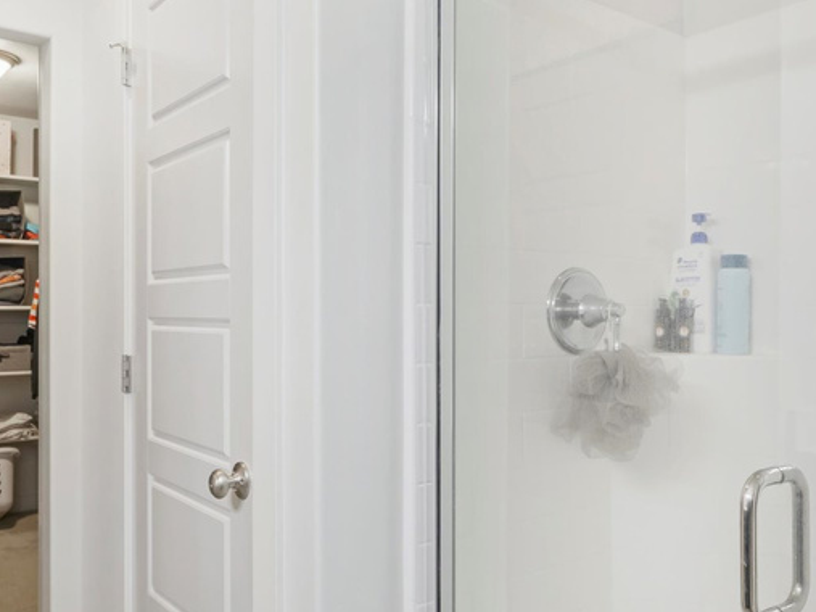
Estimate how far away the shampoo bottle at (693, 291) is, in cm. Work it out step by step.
Endpoints: (697, 212), (692, 353)
Physical span ≈ 20.5 cm
Span in the image = √((697 − 692)² + (353 − 212)²) = 141 px
Focal length ≈ 840 px
Distance from the camera = focal length × physical span / span in the image = 840 × 20.5 / 141 = 122.1 cm
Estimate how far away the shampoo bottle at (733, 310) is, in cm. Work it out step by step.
Endpoints: (733, 253), (733, 355)
Physical span ≈ 14.2 cm
Span in the image = 355 − 253 = 102 px
Distance from the camera = focal length × physical span / span in the image = 840 × 14.2 / 102 = 116.9 cm
